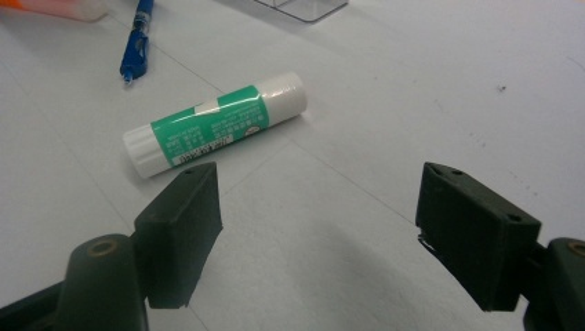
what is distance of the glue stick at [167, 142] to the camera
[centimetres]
14.5 cm.

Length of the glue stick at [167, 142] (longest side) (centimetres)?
9.5 cm.

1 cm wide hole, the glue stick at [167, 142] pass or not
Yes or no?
No.

